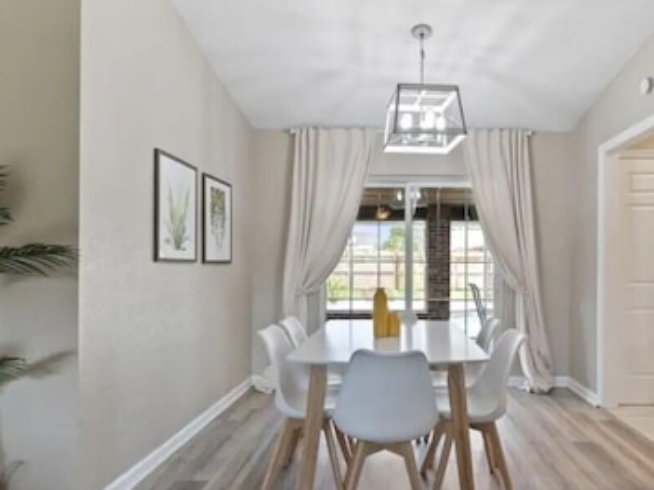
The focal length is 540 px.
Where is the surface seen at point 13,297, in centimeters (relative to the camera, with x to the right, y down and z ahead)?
(-129, 23, 240)

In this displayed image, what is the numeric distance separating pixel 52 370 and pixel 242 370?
100 inches

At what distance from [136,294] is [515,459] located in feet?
7.55

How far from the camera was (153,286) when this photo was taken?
10.3ft

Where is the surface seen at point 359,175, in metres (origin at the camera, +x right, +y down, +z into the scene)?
(0.32, -0.62, 5.00)

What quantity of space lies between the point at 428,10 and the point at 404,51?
48 cm

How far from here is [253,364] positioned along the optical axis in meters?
5.07

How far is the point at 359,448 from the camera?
2.20 m

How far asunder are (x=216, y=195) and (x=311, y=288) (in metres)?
1.32

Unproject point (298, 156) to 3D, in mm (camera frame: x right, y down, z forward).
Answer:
(-237, -792, 5079)

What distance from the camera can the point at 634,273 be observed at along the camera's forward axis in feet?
13.4

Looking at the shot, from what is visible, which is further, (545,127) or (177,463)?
(545,127)

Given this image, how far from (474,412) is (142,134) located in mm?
2231

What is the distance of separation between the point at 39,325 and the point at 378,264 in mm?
3306

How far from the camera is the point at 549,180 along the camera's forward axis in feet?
16.1

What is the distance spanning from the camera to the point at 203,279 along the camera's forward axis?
3930 mm

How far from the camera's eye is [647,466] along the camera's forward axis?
2.79 m

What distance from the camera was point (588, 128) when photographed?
452 cm

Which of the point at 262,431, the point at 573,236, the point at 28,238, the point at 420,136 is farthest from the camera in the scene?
the point at 573,236

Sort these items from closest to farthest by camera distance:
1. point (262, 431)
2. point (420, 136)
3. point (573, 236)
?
1. point (420, 136)
2. point (262, 431)
3. point (573, 236)

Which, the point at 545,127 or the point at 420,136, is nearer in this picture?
the point at 420,136

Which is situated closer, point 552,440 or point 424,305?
point 552,440

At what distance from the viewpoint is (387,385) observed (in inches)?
81.1
